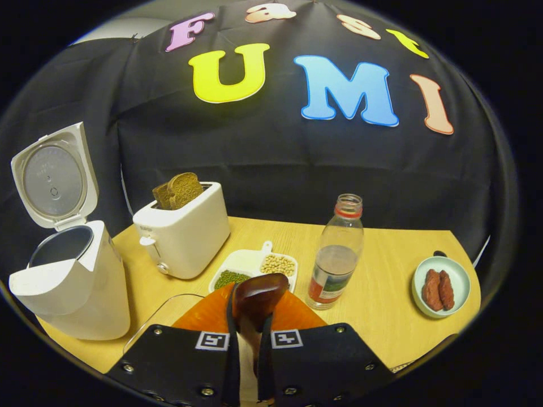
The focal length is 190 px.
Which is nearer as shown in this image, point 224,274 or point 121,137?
point 224,274

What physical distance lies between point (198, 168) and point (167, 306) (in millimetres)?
566

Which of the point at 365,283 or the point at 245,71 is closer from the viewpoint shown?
the point at 365,283

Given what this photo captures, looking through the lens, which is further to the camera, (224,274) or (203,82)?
(203,82)

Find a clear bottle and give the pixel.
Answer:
(337, 260)

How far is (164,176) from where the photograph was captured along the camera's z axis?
66.5 cm

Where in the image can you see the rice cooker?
(71,282)

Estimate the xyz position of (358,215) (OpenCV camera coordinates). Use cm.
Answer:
(10.3, 1.5, 19.8)

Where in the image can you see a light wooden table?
(393,305)

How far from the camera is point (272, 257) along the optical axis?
40.5 centimetres

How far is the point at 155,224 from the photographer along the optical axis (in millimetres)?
277

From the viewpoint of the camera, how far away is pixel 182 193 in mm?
359

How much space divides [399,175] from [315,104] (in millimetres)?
398

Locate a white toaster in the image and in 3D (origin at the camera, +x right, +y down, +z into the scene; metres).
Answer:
[185, 234], at (-0.161, 0.068, 0.312)

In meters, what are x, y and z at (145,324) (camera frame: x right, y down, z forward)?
(-0.231, 0.267, 0.208)

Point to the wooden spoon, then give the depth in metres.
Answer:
(258, 296), 0.085 metres

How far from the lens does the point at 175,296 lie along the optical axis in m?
0.291

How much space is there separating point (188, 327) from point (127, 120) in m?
0.931

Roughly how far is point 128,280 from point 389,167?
34.42 inches

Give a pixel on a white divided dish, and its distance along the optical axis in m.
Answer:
[252,265], 0.382 m

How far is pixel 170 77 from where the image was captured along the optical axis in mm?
487

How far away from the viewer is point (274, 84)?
510 mm

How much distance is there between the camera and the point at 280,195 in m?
0.655
